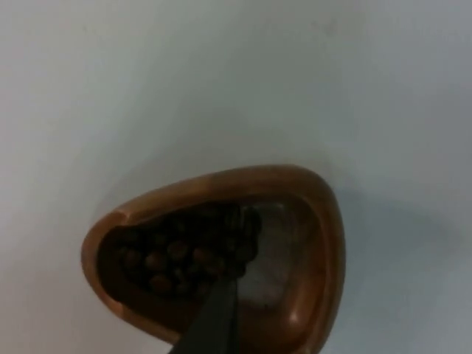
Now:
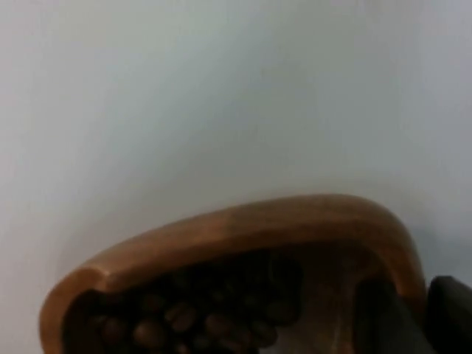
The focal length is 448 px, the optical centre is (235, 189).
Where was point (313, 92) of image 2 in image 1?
[291, 84]
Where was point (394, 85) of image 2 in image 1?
[350, 77]
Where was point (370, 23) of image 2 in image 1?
[331, 33]
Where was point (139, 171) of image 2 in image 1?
[168, 145]
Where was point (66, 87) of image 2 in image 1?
[116, 87]
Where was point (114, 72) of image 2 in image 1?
[149, 75]
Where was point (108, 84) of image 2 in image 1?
[145, 83]
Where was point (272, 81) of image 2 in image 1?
[261, 77]
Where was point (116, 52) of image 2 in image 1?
[150, 61]
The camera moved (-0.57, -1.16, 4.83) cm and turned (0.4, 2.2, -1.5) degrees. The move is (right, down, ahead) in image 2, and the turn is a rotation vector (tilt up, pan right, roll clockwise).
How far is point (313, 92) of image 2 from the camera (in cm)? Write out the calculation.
In image 1: (291, 84)
Lens distortion: small
Without the rotation = (291, 84) rotated by (-0.4, -2.2, 1.5) degrees = (276, 89)
Shift in x = 276 - 313 = -37 px
Pixels from centre = 276 - 235 = 41 px
Depth = (focal length * move right - pixels from centre * move ahead) / shift = (448 * (-0.57) - 41 * 4.83) / (-37) = (-255.36 - 198.03) / (-37) = -453.39 / (-37) = 12.3 cm
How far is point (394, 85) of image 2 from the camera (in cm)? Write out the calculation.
In image 1: (350, 77)
Lens distortion: small
Without the rotation = (350, 77) rotated by (-0.4, -2.2, 1.5) degrees = (334, 84)
Shift in x = 334 - 394 = -60 px
Pixels from centre = 334 - 235 = 99 px
Depth = (focal length * move right - pixels from centre * move ahead) / shift = (448 * (-0.57) - 99 * 4.83) / (-60) = (-255.36 - 478.17) / (-60) = -733.53 / (-60) = 12.2 cm
